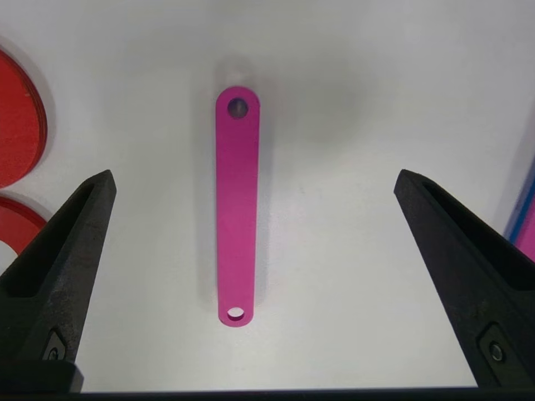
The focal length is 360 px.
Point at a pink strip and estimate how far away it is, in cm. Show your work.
Location: (236, 130)
Edges: (217, 206), (256, 206)
Apparent size = 256 - 217 = 39 px
Actual size ~ 1.9 cm
Distance from the camera = focal length * actual size / apparent size = 360 * 1.9 / 39 = 17.5 cm
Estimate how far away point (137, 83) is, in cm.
16.6
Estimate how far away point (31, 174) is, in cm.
18.1
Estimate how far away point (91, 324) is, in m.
0.218
